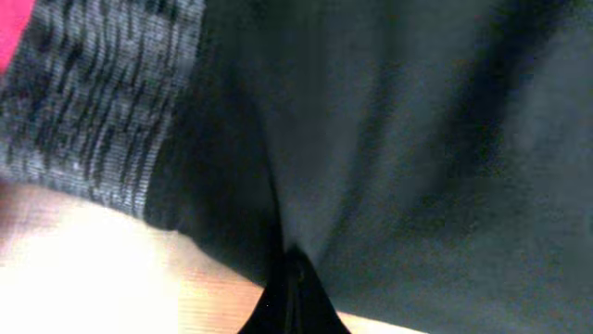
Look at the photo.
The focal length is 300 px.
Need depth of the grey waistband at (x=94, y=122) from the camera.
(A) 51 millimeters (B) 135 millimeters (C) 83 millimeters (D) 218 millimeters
C
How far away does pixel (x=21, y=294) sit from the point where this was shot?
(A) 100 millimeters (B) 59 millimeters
A
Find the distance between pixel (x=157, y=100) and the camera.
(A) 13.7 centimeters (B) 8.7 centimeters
B
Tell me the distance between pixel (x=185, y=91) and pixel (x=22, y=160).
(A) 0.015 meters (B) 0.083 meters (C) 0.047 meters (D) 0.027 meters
C
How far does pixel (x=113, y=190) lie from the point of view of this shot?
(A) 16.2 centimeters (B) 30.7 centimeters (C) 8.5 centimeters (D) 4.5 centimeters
C
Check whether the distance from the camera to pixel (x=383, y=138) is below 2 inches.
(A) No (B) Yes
A
